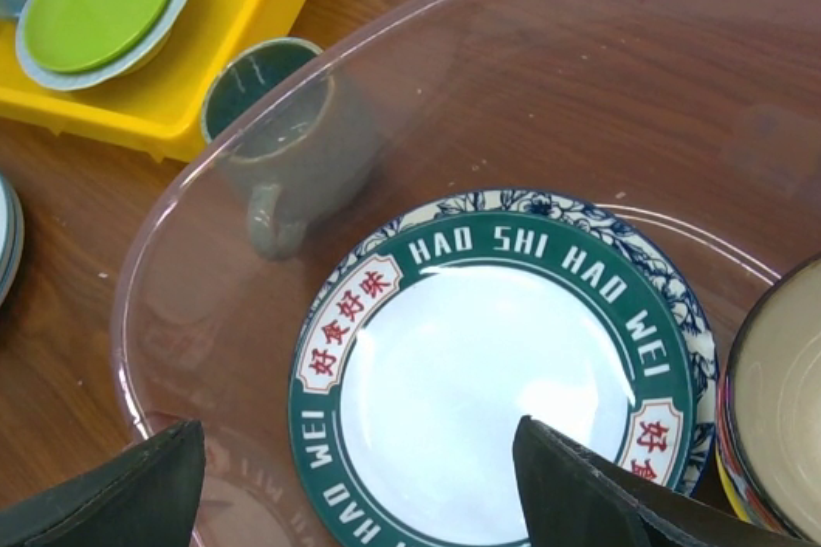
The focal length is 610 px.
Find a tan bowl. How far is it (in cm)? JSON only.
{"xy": [789, 349], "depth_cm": 22.4}
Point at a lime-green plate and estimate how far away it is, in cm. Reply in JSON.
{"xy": [82, 20], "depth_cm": 52.0}
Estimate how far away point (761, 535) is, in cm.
7.8
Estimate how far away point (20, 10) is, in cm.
55.7
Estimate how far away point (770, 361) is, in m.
0.222
